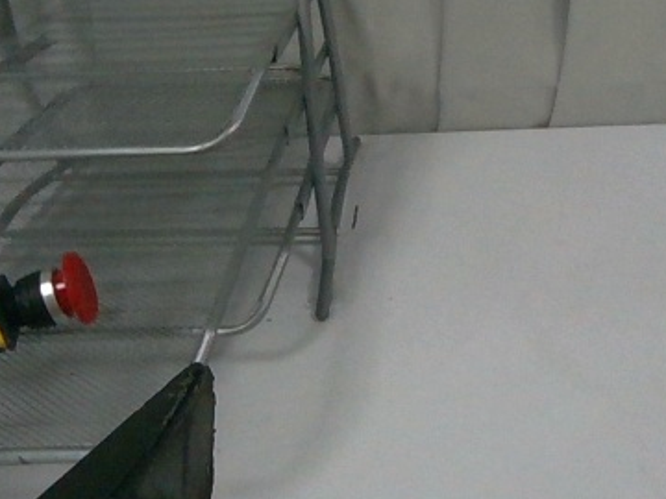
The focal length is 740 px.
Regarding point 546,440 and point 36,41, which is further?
point 36,41

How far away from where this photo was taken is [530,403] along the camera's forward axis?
43.7 centimetres

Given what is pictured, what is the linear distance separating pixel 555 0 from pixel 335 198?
0.893 feet

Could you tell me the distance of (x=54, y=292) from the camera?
1.239 feet

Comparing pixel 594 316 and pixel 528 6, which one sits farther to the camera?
pixel 528 6

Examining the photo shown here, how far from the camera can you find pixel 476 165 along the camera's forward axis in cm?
67.9

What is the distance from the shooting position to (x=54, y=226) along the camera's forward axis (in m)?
0.656

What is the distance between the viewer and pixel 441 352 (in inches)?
19.00

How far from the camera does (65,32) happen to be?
2.172 ft

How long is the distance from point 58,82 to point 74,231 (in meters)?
0.132

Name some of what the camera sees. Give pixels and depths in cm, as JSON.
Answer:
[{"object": "rack", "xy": [306, 98], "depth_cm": 50.3}, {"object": "button", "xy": [10, 305], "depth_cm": 37.5}]

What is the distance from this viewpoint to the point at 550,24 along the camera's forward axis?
0.657 m

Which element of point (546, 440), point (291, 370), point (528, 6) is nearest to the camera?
point (546, 440)

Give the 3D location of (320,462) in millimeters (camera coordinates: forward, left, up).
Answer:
(421, 5, -118)

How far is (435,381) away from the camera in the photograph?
461mm

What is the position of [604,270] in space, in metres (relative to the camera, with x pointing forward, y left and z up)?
(0.534, -0.203, -0.016)

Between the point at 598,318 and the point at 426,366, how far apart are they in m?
0.126

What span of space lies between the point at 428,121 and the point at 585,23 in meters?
0.180
